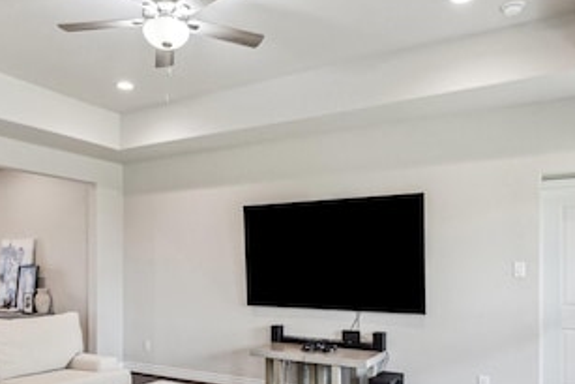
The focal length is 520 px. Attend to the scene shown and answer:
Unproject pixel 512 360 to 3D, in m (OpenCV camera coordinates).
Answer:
(1.70, 1.30, 3.90)

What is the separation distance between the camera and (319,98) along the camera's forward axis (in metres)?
4.31

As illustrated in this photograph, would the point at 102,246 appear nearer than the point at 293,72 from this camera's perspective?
No

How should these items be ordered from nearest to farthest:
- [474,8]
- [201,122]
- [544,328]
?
[474,8], [544,328], [201,122]

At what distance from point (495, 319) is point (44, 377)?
11.1ft

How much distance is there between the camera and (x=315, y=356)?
409 centimetres

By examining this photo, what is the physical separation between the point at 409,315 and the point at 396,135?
1.52 metres

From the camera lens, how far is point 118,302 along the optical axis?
19.0ft

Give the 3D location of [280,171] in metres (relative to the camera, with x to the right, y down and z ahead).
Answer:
(-0.08, -0.17, 5.01)

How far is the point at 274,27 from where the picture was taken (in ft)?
11.8

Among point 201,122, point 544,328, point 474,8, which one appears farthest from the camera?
point 201,122

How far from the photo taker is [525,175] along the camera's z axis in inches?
159

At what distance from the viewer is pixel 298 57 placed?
4.07 meters

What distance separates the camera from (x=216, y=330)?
5159mm

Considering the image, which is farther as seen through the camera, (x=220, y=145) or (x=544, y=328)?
(x=220, y=145)

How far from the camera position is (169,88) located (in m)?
4.70

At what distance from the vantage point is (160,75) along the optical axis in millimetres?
4398

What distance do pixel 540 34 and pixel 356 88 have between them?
126 centimetres

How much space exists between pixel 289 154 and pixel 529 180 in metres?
2.06

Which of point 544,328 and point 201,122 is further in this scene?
point 201,122

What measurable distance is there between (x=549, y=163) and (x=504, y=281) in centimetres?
93

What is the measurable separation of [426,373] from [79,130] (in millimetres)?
3832

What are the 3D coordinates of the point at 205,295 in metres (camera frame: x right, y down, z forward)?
(-0.87, 1.09, 5.28)
